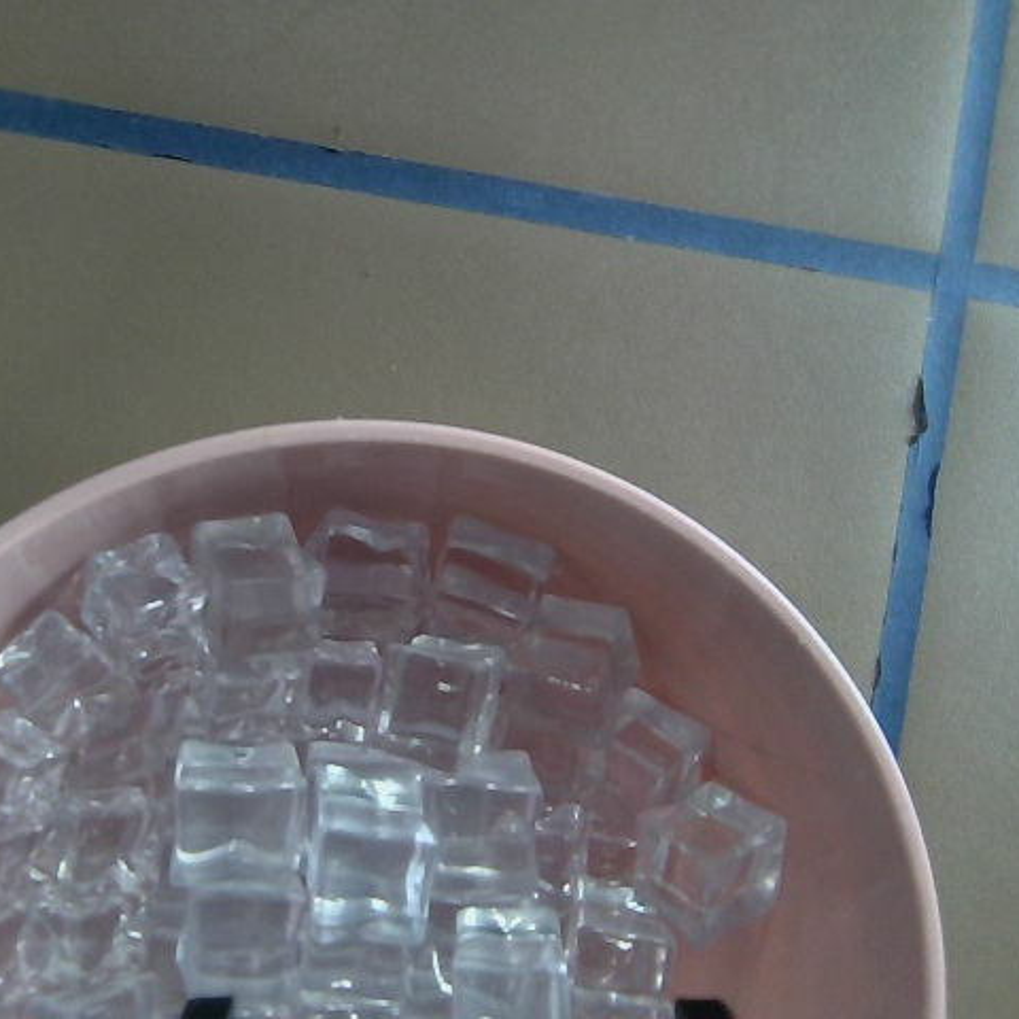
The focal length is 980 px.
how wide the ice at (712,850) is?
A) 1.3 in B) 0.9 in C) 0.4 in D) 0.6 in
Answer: A
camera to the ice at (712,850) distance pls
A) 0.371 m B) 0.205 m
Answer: B
